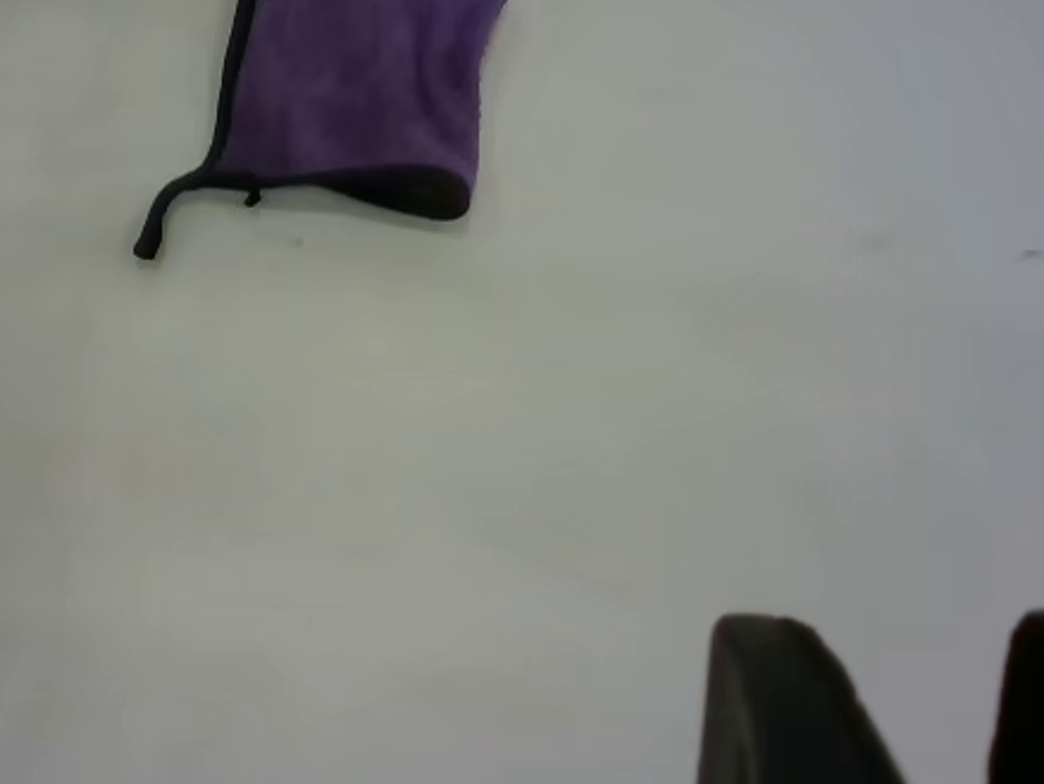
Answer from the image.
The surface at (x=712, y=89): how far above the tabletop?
Roughly 0.0 cm.
